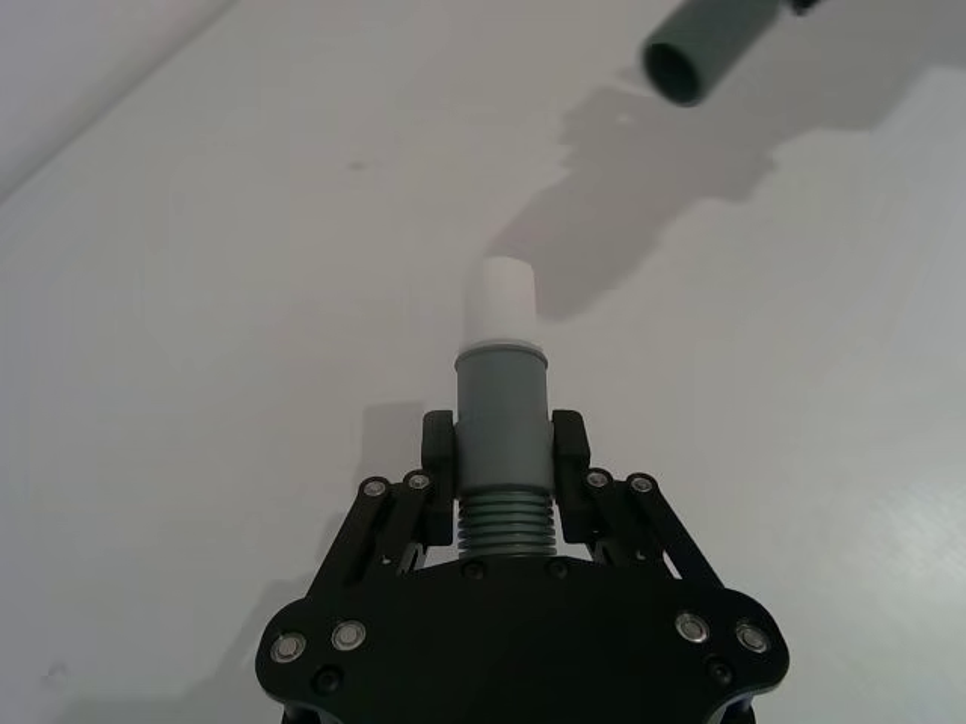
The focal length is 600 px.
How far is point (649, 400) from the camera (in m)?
0.244
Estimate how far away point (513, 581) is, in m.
0.100
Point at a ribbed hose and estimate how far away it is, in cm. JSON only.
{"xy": [501, 521], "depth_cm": 13.8}
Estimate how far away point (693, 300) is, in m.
0.268
